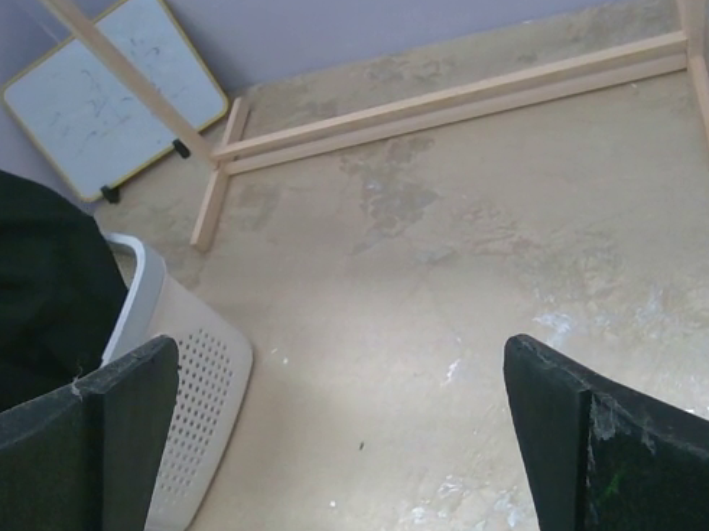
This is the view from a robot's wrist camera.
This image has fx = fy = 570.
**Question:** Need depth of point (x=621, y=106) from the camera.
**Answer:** 23.3 inches

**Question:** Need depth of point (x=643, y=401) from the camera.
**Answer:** 3.8 inches

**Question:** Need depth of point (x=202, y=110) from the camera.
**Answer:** 35.4 inches

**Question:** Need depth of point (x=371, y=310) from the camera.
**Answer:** 23.6 inches

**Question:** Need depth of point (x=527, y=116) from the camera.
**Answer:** 25.3 inches

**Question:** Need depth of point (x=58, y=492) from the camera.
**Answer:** 3.4 inches

